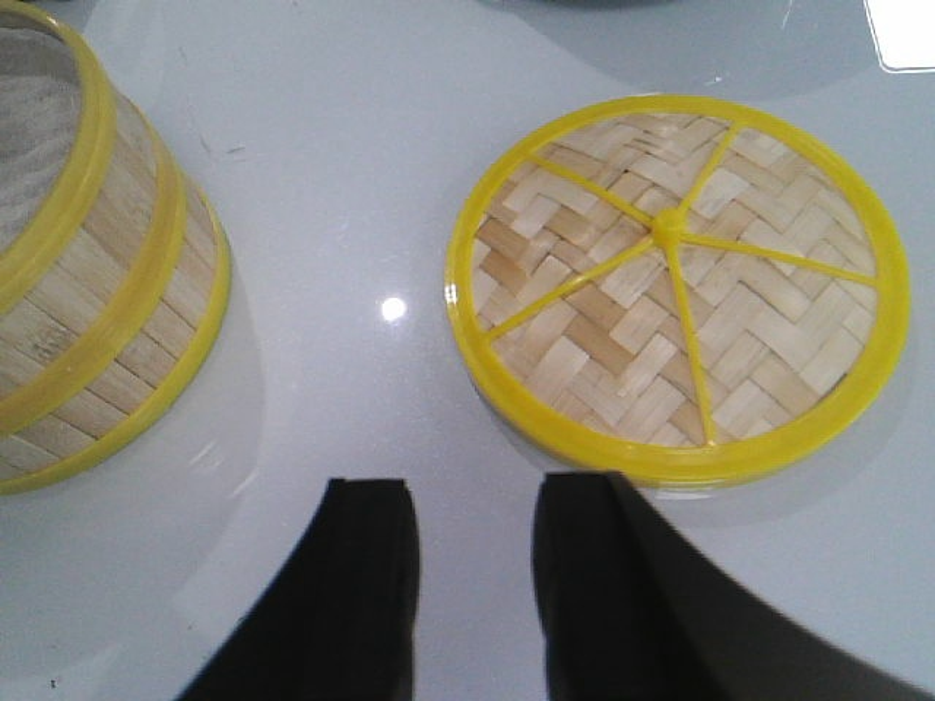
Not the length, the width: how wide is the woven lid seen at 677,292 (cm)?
Best guess: 21.7 cm.

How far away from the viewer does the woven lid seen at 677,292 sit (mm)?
Looks like 329 mm.

